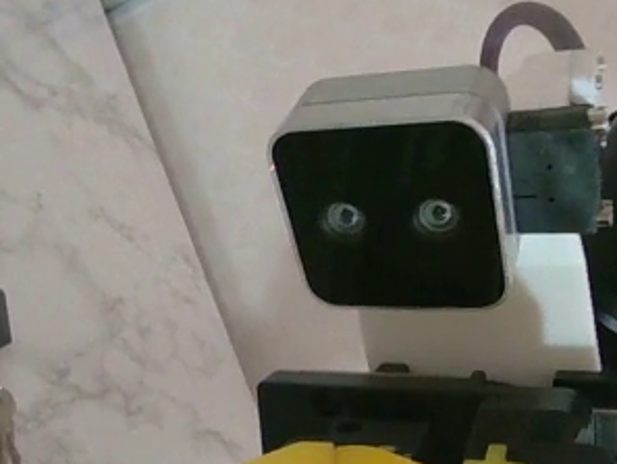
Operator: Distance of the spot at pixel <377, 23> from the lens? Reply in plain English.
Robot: It's about 32.6 in away.
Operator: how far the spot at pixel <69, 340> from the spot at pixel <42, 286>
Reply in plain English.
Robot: Best guess: 1.4 in.
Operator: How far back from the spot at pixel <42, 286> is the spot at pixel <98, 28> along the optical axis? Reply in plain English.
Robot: Approximately 13.1 in.
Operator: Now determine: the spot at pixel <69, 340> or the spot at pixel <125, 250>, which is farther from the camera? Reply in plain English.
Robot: The more distant is the spot at pixel <125, 250>.
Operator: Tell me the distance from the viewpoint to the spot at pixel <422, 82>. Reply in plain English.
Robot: About 5.9 in.
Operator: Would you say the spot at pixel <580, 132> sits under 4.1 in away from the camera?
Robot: No.
